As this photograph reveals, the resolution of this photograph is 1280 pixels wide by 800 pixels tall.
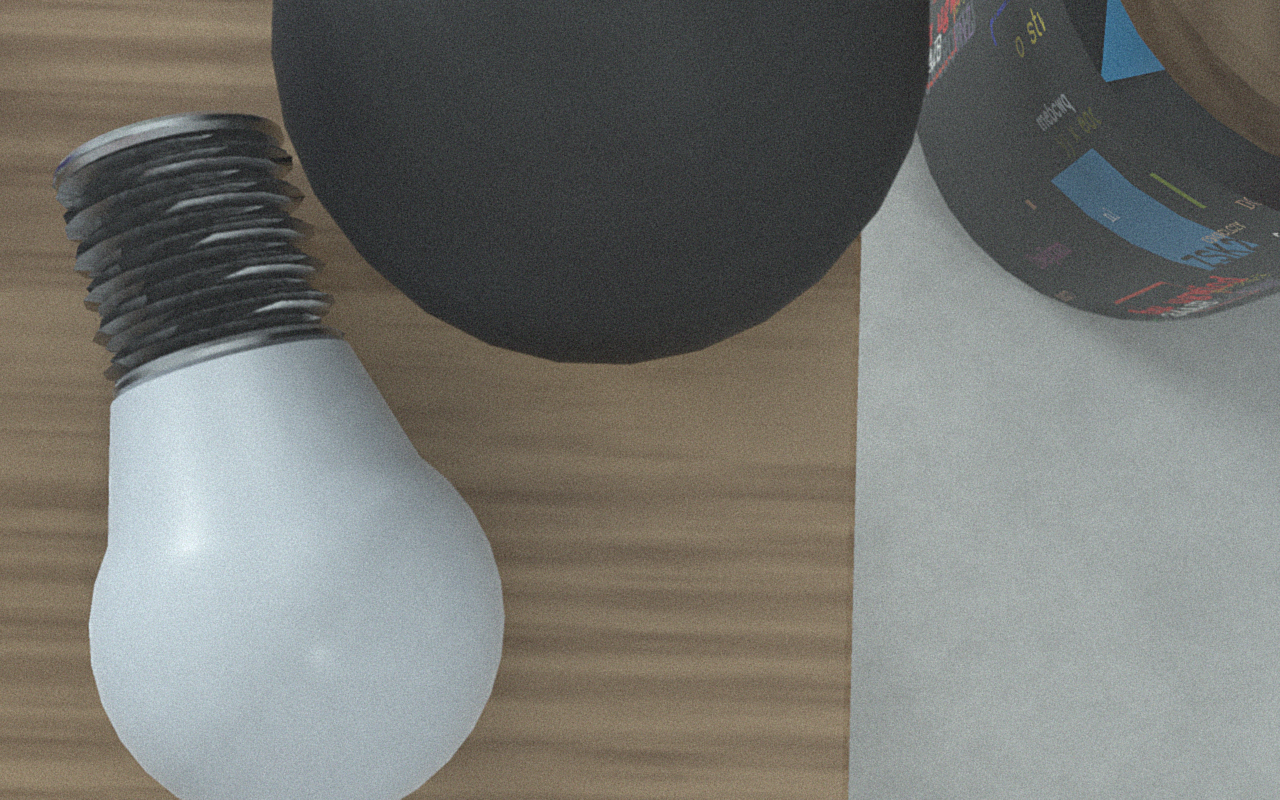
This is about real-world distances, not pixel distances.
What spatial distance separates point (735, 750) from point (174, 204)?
91 millimetres

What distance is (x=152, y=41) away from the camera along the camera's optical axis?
0.185 metres

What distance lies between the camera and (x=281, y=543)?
0.456 feet

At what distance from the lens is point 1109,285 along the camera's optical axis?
0.238 metres

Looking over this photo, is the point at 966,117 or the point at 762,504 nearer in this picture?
the point at 762,504

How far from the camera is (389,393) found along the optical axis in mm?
181

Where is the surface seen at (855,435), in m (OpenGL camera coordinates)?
(0.027, -0.004, -0.183)

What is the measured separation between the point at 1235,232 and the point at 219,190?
0.128 m

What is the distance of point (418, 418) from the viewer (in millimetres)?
181

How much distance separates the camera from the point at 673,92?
0.121 metres

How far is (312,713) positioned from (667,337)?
49 mm

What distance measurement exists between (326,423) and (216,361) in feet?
0.041

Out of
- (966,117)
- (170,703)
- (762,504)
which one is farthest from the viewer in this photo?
(966,117)

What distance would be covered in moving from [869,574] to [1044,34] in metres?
0.106

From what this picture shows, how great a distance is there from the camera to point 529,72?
12.0cm

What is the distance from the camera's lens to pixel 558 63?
0.120 metres

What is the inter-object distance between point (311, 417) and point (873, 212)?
0.060 meters

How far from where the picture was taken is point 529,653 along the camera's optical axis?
0.587 feet

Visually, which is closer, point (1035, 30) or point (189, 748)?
point (189, 748)

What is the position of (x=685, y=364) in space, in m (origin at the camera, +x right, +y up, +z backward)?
(0.006, 0.004, -0.182)

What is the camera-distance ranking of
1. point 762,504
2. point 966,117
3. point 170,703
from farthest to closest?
1. point 966,117
2. point 762,504
3. point 170,703

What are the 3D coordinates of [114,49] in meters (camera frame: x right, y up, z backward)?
(-0.066, 0.044, -0.185)

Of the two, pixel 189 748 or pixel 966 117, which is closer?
pixel 189 748
